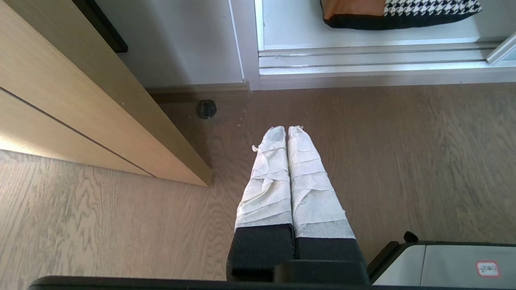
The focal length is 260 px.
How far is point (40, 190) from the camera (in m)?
0.76
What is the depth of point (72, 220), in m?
0.73
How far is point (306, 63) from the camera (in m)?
0.79
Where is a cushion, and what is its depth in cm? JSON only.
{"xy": [399, 14], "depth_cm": 72.8}
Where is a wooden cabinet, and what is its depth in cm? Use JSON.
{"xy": [81, 104], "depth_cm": 31.4}
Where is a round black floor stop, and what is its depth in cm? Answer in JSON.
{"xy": [206, 108], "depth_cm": 82.1}
